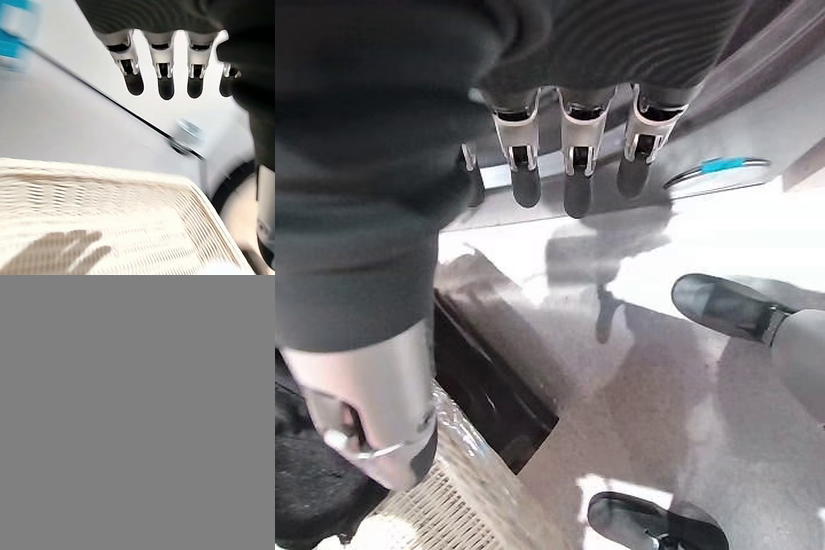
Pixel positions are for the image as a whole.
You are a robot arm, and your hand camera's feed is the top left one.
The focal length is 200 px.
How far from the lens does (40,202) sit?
28.6cm

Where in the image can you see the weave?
(87,222)

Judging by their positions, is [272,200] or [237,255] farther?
[237,255]

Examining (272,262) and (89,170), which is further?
(89,170)

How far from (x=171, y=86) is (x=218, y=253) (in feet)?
0.999

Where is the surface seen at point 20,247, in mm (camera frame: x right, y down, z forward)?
(-134, 129, 254)

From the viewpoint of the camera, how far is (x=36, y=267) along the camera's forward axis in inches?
9.72

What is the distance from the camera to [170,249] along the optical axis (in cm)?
33.2

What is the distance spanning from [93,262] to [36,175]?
5.36 inches

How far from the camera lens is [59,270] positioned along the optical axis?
0.831 ft

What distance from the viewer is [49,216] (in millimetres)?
291

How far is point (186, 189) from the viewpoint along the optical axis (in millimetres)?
402

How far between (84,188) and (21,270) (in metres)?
0.113

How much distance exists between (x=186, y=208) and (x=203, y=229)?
0.052 meters

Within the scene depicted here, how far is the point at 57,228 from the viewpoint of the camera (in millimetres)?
284

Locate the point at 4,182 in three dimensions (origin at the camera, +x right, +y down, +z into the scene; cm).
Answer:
(-15.4, 5.4, 26.5)

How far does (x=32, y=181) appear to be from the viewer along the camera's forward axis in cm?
28.0

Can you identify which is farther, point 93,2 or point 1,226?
point 1,226
